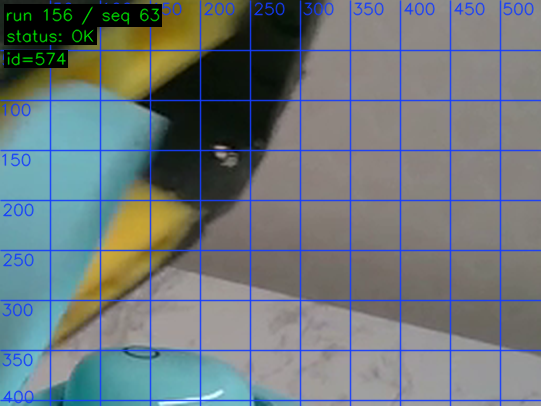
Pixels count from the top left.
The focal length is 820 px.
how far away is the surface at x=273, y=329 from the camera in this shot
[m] 0.685 m
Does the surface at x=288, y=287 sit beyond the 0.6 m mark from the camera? Yes
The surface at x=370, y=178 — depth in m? 0.745 m
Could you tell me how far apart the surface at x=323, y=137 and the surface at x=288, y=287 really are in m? 0.160 m
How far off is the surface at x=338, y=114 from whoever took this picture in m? 0.731 m
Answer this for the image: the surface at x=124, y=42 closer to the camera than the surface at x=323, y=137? Yes
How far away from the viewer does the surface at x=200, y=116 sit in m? 0.158 m
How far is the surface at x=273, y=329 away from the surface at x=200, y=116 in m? 0.541 m
